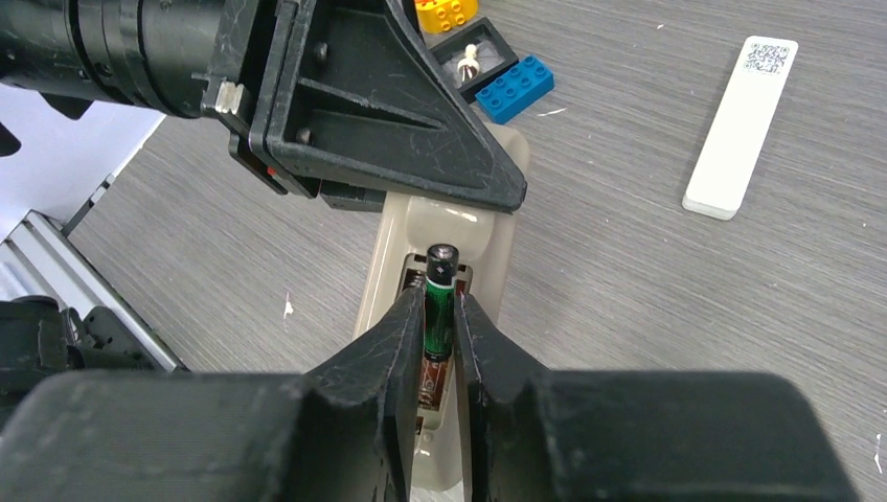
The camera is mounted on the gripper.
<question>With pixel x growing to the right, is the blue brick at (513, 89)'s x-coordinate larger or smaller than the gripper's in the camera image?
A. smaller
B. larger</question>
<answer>B</answer>
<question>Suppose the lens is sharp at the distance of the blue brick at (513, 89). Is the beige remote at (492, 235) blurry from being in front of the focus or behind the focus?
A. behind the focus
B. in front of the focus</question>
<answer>B</answer>
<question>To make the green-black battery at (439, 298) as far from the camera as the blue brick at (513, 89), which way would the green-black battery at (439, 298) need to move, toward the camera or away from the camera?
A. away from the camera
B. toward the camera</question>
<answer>A</answer>
